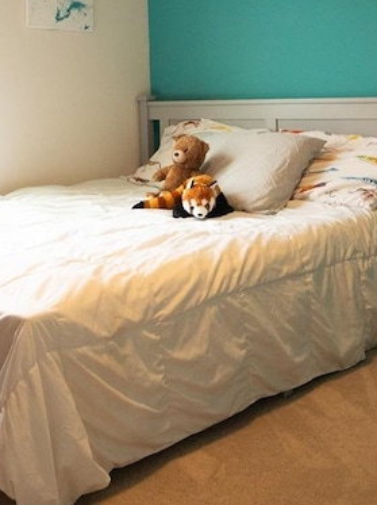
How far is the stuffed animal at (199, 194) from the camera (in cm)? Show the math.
Edges: (172, 208), (233, 208)
True size ≈ 24.0 cm
Apparent size = 233 - 172 = 61 px
Focal length ≈ 860 px
Depth = focal length · true size / apparent size = 860 · 24.0 / 61 = 338.4 cm
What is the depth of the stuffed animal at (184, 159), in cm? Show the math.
Edges: (198, 137), (165, 191)
True size ≈ 28.2 cm
Apparent size = √((198 - 165)² + (191 - 137)²) = 63 px
Depth = focal length · true size / apparent size = 860 · 28.2 / 63 = 385.0 cm
